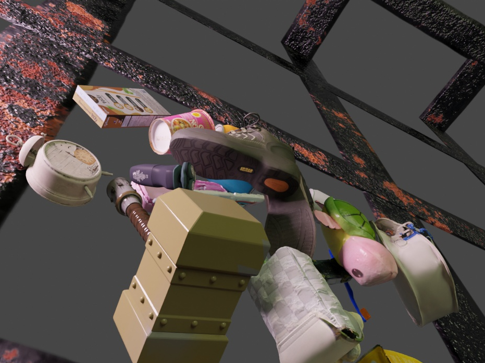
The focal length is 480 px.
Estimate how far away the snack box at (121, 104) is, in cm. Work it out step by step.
Opposite edges: (79, 105), (167, 111)
Physical size ≈ 18.6 cm
Size in the image = √((167 - 79)² + (111 - 105)²) = 88 px
Distance = focal length · physical size / size in the image = 480 · 18.6 / 88 = 101.5 cm
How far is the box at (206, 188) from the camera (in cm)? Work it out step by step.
Opposite edges: (141, 197), (263, 195)
Physical size ≈ 20.7 cm
Size in the image = √((263 - 141)² + (197 - 195)²) = 122 px
Distance = focal length · physical size / size in the image = 480 · 20.7 / 122 = 81.4 cm
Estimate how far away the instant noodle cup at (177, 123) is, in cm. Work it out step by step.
Opposite edges: (150, 145), (209, 114)
Physical size ≈ 13.4 cm
Size in the image = √((209 - 150)² + (145 - 114)²) = 67 px
Distance = focal length · physical size / size in the image = 480 · 13.4 / 67 = 96.0 cm
